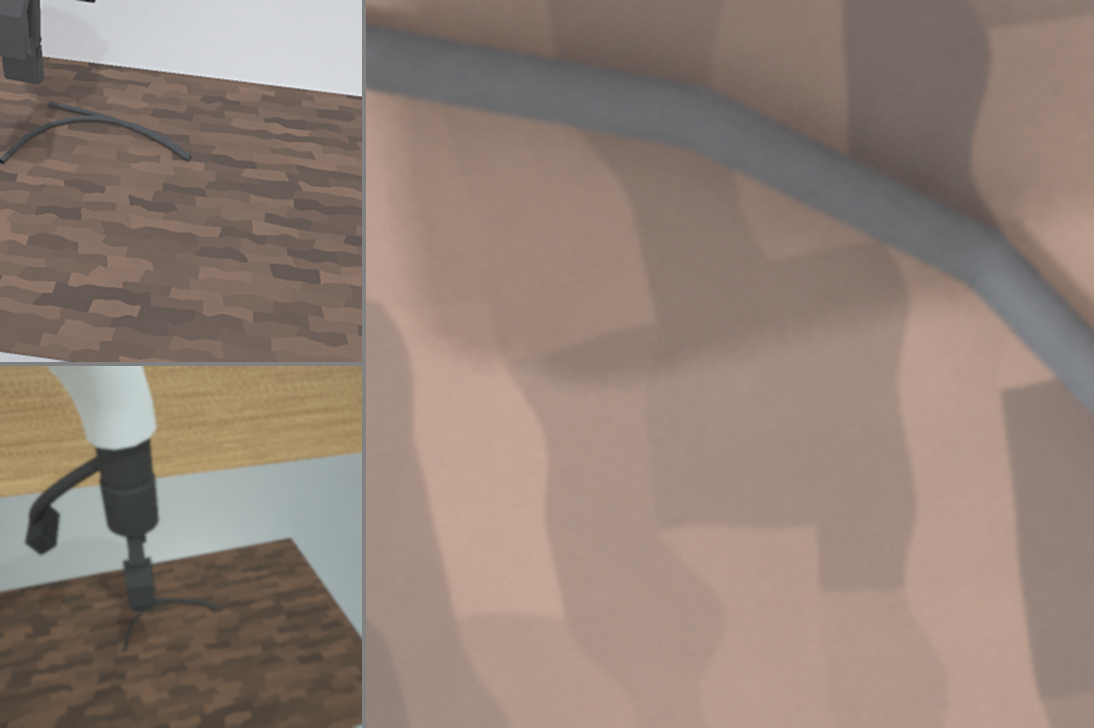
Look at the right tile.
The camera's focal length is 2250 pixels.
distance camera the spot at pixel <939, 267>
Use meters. Estimated at 0.168 m.
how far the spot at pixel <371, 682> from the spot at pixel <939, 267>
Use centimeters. Roughly 6.5 cm in a straight line.
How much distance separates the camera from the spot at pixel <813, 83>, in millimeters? Its depth is about 166 mm.
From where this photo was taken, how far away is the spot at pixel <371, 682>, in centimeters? The depth is 19.6 cm.
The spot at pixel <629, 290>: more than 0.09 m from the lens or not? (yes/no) Yes.
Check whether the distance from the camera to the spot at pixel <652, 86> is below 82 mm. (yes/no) No.
